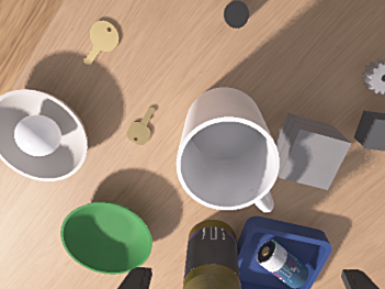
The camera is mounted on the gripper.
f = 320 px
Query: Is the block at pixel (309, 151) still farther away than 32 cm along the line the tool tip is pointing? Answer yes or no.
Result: No.
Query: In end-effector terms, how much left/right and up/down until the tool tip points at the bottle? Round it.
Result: 2 cm left, then 14 cm down.
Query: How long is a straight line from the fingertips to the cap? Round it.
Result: About 22 cm.
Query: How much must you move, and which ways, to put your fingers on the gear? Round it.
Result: 14 cm right, then 4 cm up, then 21 cm forward.
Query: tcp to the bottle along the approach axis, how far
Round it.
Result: About 12 cm.
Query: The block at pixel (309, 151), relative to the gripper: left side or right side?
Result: Right.
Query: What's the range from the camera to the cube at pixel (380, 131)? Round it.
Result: About 30 cm.
